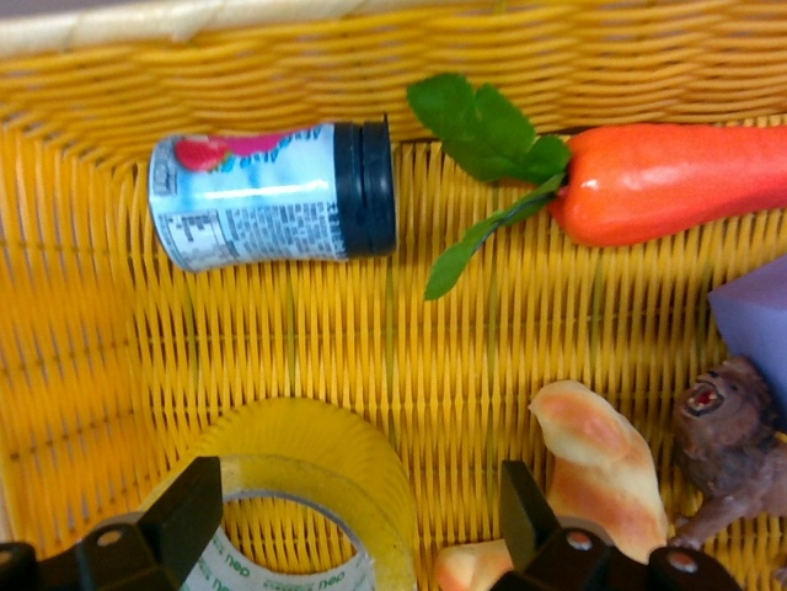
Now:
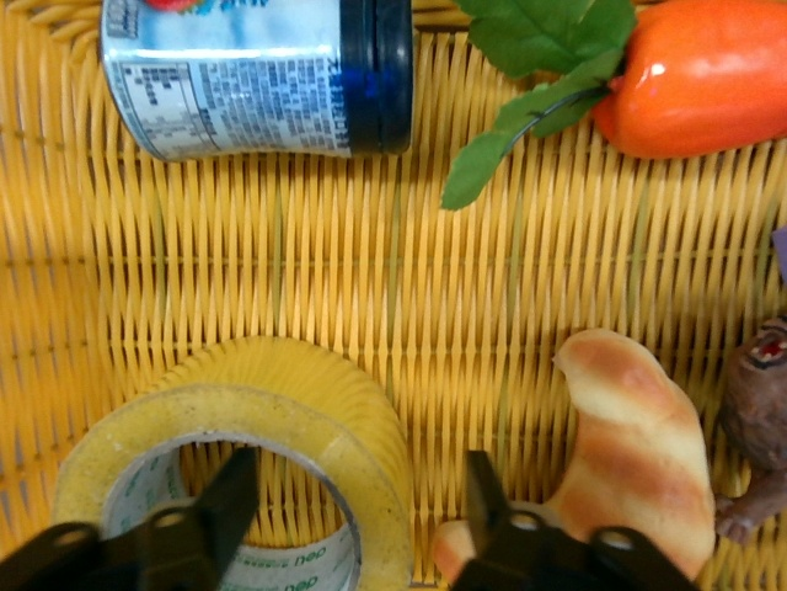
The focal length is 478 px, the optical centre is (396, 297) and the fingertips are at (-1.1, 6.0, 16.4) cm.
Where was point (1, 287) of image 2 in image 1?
[67, 374]
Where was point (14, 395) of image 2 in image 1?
[79, 463]
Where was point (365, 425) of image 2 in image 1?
[373, 469]
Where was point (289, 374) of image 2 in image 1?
[307, 437]
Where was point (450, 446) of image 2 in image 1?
[446, 481]
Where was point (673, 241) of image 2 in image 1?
[625, 303]
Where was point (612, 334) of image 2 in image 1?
[577, 386]
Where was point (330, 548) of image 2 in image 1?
[348, 573]
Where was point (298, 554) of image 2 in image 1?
[321, 579]
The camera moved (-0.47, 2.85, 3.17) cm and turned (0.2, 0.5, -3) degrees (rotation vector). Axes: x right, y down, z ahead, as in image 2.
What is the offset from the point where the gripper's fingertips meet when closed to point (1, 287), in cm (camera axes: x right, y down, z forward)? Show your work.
Same point in image 1: (67, 374)
Lens distortion: small
Without the rotation = (67, 374) rotated by (-0.2, -0.5, 3) degrees = (57, 359)
Parallax in y = 359 - 287 = 72 px
Pixels from centre = 359 - 297 = 62 px
Depth = (focal length * move down - pixels from centre * move ahead) / parallax = (478 * 2.85 - 62 * 3.17) / 72 = (1362.3 - 196.54) / 72 = 1165.76 / 72 = 16.2 cm
Right of the camera: about -13.6 cm
Down from the camera: about -0.3 cm
Offset = (right, down, depth) - fingertips = (-13.6, -0.3, 16.2) - (-1.1, 6.0, 16.4) = (-12.5, -6.3, -0.2) cm
Between the fingers? no
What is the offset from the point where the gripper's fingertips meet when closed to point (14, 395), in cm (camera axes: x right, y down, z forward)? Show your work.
Same point in image 1: (79, 463)
Lens distortion: small
Without the rotation = (79, 463) rotated by (-0.2, -0.5, 3) degrees = (64, 449)
Parallax in y = 449 - 395 = 54 px
Pixels from centre = 449 - 297 = 152 px
Depth = (focal length * move down - pixels from centre * move ahead) / parallax = (478 * 2.85 - 152 * 3.17) / 54 = (1362.3 - 481.84) / 54 = 880.46 / 54 = 16.3 cm
Right of the camera: about -13.2 cm
Down from the camera: about 3.4 cm
Offset = (right, down, depth) - fingertips = (-13.2, 3.4, 16.3) - (-1.1, 6.0, 16.4) = (-12.1, -2.6, -0.1) cm
Between the fingers? no
